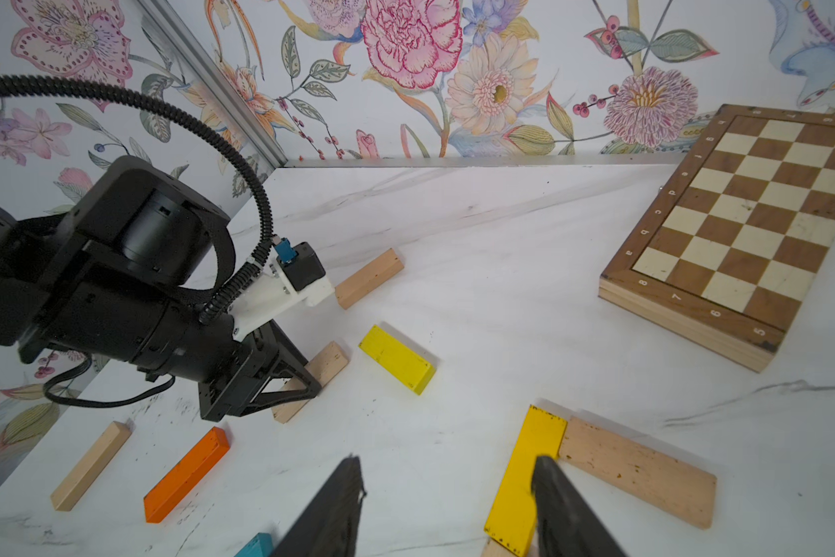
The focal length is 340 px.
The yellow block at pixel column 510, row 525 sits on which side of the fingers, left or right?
I'd say right.

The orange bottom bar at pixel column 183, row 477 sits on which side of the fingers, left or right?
I'd say left.

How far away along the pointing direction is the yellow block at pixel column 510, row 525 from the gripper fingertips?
Around 7.6 cm forward.

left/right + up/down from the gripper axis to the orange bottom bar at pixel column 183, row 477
Move the gripper 26.8 cm left and 22.8 cm down.

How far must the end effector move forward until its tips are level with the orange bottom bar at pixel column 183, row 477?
16.1 cm in the pointing direction.

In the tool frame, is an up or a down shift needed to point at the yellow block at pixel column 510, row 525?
In the gripper's frame, the vertical direction toward the yellow block at pixel column 510, row 525 is down.

